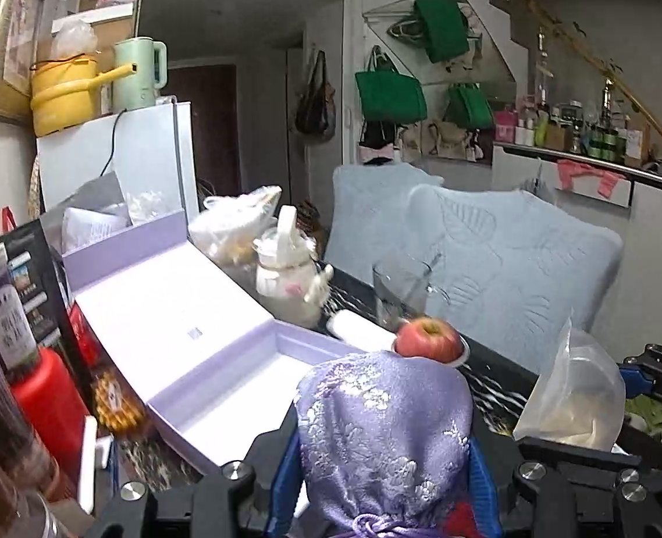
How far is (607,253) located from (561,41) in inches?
73.22

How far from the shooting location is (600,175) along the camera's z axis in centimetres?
113.7

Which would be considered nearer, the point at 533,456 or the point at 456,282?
the point at 533,456

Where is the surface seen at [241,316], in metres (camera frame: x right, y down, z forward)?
(-0.126, 0.063, 0.484)

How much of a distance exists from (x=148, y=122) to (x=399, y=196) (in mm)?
791

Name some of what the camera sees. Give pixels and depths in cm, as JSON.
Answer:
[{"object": "dark marbled table", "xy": [498, 387], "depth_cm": 41.0}, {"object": "open lilac box", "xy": [219, 357], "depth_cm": 42.6}, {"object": "lilac brocade pouch", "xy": [381, 439], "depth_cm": 8.3}, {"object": "apple", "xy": [429, 337], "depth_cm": 39.4}]

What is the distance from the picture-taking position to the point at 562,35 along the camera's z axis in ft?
4.614

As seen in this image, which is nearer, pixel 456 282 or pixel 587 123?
pixel 456 282

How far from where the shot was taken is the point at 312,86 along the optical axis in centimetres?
224.6

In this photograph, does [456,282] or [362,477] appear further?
[456,282]

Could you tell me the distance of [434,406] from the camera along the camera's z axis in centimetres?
9.2

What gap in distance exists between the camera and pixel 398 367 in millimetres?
101

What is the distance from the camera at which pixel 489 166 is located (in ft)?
7.317

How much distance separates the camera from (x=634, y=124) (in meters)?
1.027

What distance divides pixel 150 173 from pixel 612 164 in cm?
175.8

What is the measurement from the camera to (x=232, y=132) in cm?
370.1

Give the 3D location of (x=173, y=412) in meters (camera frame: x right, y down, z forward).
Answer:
(-0.190, 0.160, 0.366)

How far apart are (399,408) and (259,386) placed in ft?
1.282
